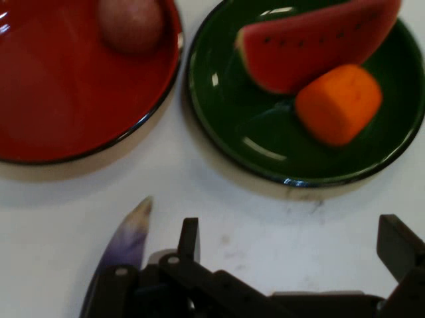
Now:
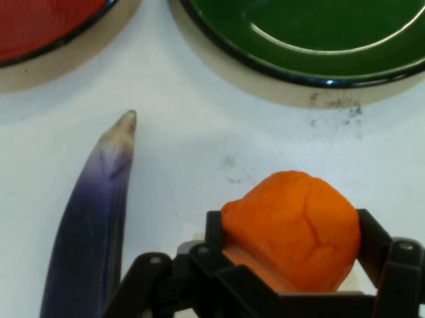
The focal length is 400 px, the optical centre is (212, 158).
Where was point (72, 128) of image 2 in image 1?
[102, 209]
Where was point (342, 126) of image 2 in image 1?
[309, 214]
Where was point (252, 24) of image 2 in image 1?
[244, 136]
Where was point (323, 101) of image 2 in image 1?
[296, 195]
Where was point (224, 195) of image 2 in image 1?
[220, 266]
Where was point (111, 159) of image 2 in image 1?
[133, 235]
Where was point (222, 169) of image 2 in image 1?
[220, 245]
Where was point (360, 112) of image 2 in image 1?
[322, 204]
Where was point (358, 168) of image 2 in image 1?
[323, 248]
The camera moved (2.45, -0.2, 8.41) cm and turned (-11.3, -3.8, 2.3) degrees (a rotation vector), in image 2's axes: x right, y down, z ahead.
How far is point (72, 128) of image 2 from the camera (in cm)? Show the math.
In image 1: (102, 209)
Lens distortion: small
Without the rotation = (102, 209) rotated by (11.3, 3.8, -2.3) degrees = (131, 133)
Shift in x = 131 - 72 = 59 px
Pixels from centre = 131 - 212 = -81 px
Depth = (focal length · move right - pixels from centre · move ahead) / shift = (400 · 2.45 - (-81) · 8.41) / 59 = (980 - (-681.21)) / 59 = 1661.21 / 59 = 28.2 cm
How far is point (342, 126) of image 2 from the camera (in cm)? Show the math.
In image 1: (309, 214)
Lens distortion: small
Without the rotation = (309, 214) rotated by (11.3, 3.8, -2.3) degrees = (337, 130)
Shift in x = 337 - 342 = -5 px, too small to triangulate
Estimated depth ≈ 27.1 cm
